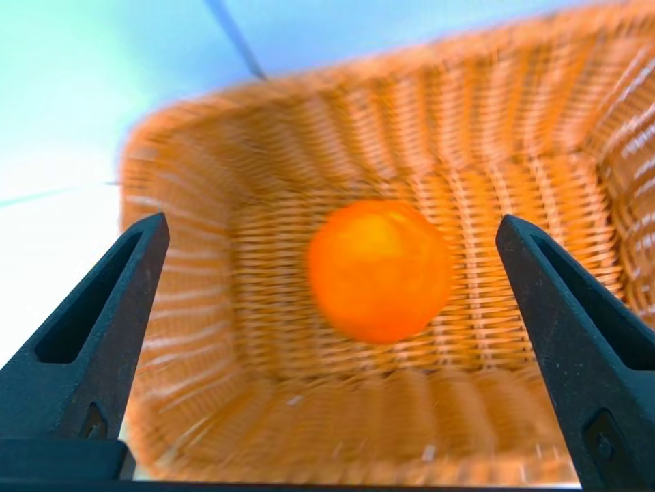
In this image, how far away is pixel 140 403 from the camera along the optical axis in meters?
0.215

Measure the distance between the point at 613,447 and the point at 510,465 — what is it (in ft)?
0.421

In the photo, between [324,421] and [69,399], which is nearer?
[69,399]

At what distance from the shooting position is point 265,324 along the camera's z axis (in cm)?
29.4

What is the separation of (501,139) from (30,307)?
14.37 inches

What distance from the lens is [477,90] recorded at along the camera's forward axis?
0.231m

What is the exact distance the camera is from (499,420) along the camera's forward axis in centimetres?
21.6

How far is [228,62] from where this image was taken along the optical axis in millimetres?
216

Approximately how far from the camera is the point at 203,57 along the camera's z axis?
208 millimetres

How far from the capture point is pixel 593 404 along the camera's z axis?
0.082 m

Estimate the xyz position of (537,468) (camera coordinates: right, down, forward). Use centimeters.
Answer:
(8.5, 9.0, 18.5)

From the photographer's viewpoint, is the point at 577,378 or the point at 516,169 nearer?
the point at 577,378

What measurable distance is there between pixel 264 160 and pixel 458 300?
5.85 inches

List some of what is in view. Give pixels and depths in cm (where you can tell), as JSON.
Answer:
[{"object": "orange", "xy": [378, 269]}, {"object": "basket floor", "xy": [276, 287], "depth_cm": 29.7}]

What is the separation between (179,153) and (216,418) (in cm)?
15.5

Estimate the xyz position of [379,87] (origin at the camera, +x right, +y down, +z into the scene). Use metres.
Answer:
(0.025, -0.080, 0.227)

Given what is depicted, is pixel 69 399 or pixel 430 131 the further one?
pixel 430 131

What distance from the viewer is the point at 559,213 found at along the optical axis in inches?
10.87
